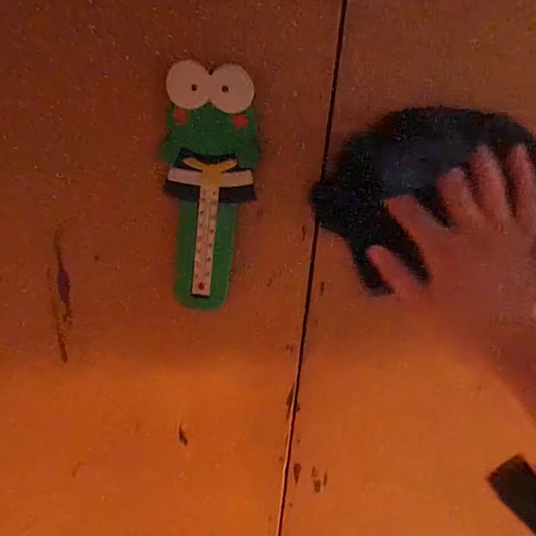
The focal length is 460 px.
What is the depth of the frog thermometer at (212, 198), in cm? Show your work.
Endpoints: (205, 68), (205, 310)
Actual span ≈ 17.7 cm
Span in the image = 310 − 68 = 242 px
Depth = focal length × actual span ÷ span in the image = 460 × 17.7 ÷ 242 = 33.6 cm
